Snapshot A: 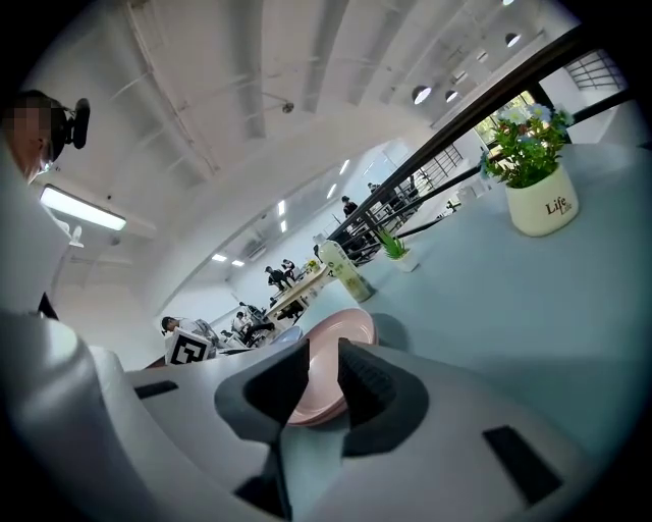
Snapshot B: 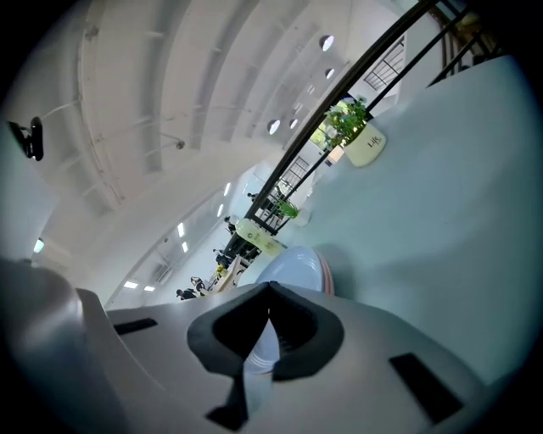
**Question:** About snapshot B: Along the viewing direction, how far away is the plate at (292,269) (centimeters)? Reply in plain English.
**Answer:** From where the picture was taken, the plate at (292,269) is about 27 centimeters away.

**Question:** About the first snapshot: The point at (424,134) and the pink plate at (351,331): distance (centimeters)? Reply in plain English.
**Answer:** A straight line from the point at (424,134) to the pink plate at (351,331) would be 694 centimeters long.

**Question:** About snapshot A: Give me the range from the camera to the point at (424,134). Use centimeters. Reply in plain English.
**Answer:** The distance between the camera and the point at (424,134) comes out to 392 centimeters.

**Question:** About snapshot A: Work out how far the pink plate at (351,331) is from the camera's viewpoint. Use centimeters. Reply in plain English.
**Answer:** The distance between the lens and the pink plate at (351,331) is 30 centimeters.

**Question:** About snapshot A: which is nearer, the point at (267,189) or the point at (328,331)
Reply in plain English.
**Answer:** When the point at (267,189) and the point at (328,331) are compared by distance to the camera, the closer is the point at (328,331).

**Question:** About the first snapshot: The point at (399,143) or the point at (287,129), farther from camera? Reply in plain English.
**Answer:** Looking at the point at (399,143) and the point at (287,129), the one further back is the point at (399,143).

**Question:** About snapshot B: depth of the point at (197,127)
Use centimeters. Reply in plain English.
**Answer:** Measured from the camera, the point at (197,127) is 281 centimeters away.

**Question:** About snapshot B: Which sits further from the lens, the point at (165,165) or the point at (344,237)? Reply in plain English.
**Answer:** Given the point at (344,237) and the point at (165,165), the farther one from the lens is the point at (165,165).

